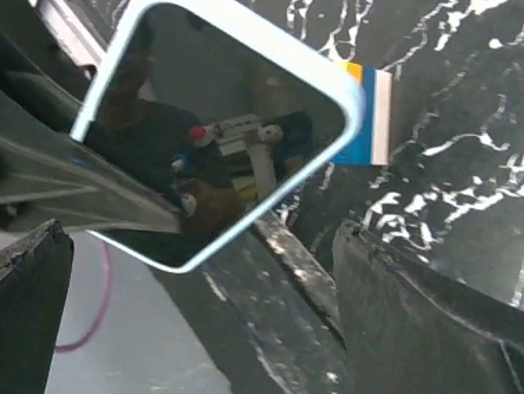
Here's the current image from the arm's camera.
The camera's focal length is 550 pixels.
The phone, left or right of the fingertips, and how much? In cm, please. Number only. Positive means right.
+0.3

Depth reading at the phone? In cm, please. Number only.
17.4

